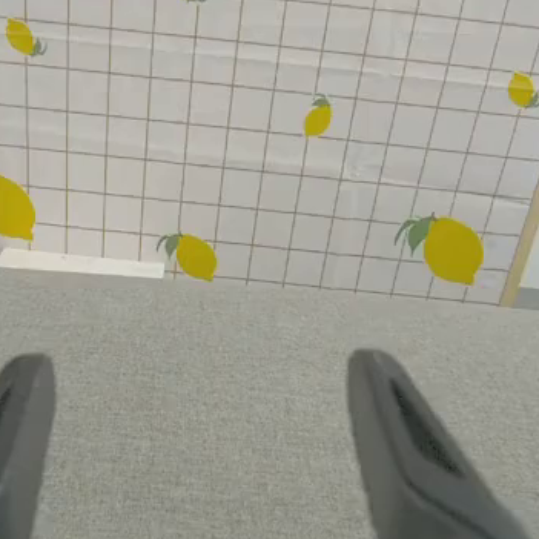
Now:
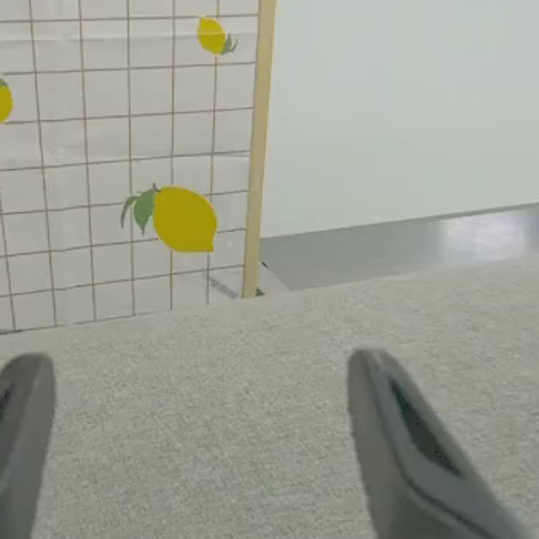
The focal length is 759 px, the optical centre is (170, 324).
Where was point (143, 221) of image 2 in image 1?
[414, 244]
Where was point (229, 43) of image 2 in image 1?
[535, 99]
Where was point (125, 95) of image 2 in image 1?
[427, 131]
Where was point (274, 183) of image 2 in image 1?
out of view
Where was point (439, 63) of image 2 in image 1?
out of view
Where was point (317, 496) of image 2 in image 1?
out of view
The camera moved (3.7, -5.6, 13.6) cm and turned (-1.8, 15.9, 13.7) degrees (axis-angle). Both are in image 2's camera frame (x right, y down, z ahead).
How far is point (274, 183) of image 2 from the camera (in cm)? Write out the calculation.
In image 1: out of view, so can't triangulate
Depth by eye ~ 111.6 cm
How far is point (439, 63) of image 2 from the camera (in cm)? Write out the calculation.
In image 1: out of view, so can't triangulate
Depth by eye ~ 110.3 cm
